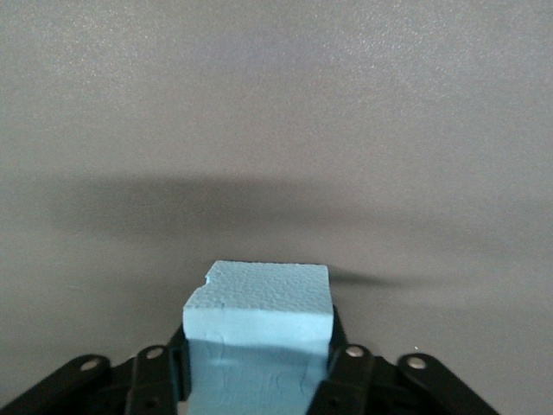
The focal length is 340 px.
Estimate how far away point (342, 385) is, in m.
0.09
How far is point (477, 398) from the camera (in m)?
0.09
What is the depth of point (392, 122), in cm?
15.7
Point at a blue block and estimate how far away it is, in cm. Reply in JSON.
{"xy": [257, 323], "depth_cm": 12.0}
